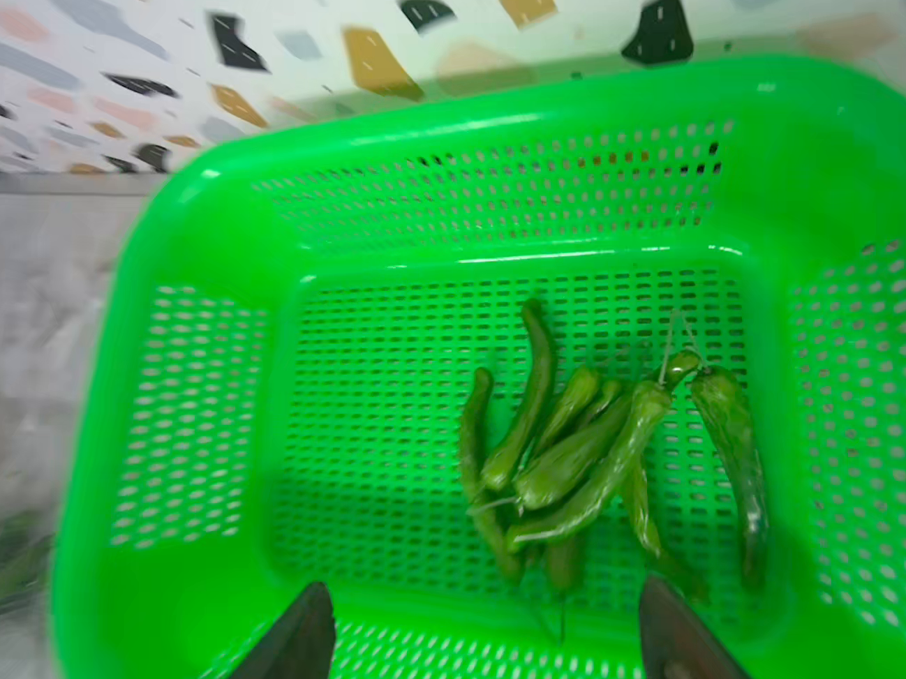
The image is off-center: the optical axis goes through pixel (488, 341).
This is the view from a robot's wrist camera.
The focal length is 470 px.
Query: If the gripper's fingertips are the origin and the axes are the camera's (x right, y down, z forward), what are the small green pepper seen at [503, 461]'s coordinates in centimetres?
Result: (0.8, 0.9, 14.6)
